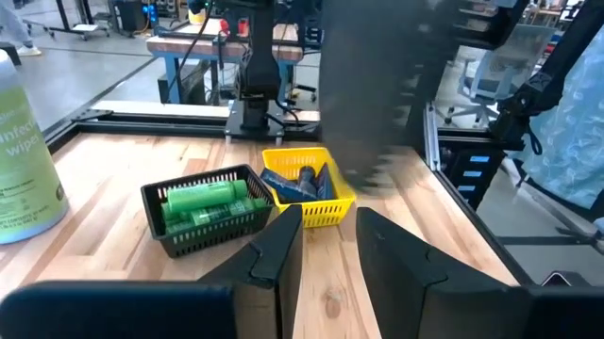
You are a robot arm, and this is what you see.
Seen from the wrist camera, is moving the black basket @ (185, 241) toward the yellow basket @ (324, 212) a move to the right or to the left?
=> Right.
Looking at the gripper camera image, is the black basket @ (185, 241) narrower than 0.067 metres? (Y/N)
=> N.
